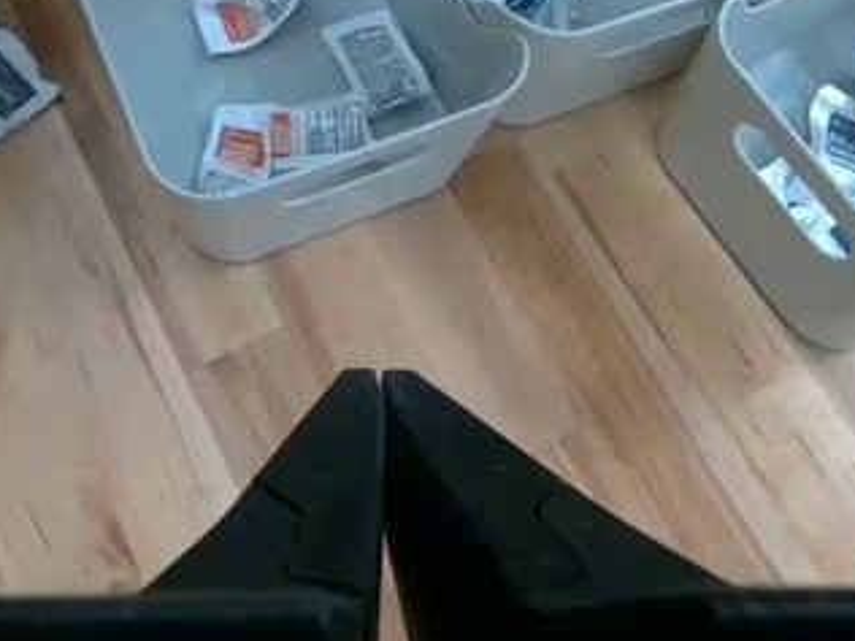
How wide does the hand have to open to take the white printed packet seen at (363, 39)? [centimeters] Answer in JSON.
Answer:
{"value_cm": 3.1}
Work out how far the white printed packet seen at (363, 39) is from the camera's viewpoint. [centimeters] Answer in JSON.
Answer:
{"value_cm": 38.7}
